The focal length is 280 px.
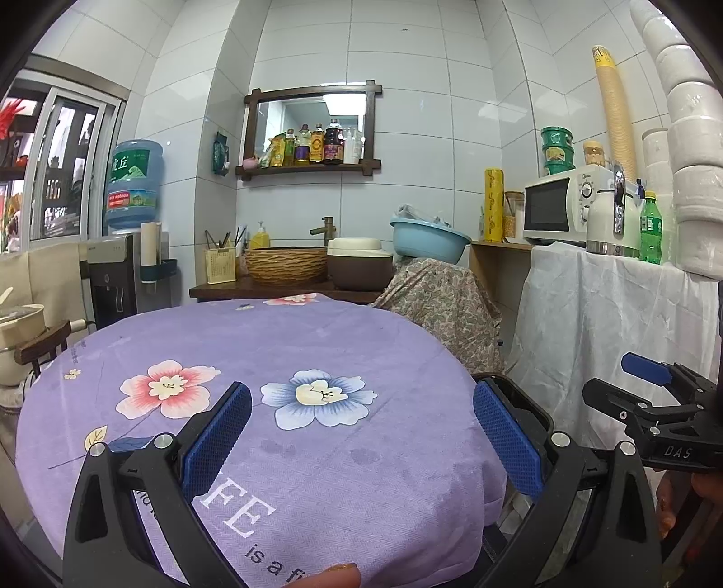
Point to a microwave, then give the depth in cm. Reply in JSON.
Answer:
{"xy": [565, 211], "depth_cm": 69.3}

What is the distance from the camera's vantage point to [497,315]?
3.650ft

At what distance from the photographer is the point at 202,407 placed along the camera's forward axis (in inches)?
10.69

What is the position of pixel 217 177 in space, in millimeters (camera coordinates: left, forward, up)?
(708, 1117, 618)

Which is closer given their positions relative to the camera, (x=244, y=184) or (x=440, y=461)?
(x=440, y=461)

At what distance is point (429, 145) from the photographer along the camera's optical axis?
1273mm

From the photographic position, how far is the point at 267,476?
0.193 metres

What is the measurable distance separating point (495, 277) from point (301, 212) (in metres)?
1.104

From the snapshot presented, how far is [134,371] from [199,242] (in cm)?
90.1

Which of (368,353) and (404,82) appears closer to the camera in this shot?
(368,353)

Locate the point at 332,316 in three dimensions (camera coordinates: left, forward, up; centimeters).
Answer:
(6.8, 61.2, -2.8)

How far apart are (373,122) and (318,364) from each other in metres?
1.329

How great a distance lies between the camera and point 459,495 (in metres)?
0.186

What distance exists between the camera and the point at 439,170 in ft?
4.282

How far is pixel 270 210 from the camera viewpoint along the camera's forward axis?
4.485 ft

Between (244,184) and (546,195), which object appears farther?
(244,184)

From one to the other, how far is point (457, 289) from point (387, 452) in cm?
83.0

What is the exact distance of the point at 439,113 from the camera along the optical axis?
1222 mm
